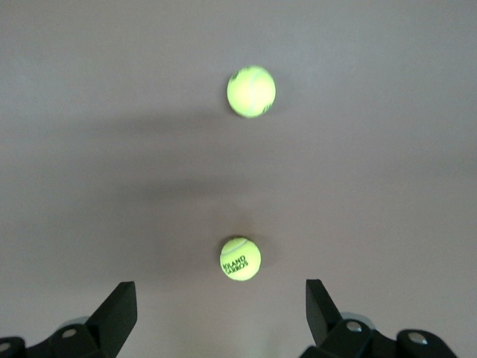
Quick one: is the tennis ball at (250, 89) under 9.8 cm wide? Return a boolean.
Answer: true
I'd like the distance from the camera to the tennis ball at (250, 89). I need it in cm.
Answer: The range from the camera to the tennis ball at (250, 89) is 37.6 cm.
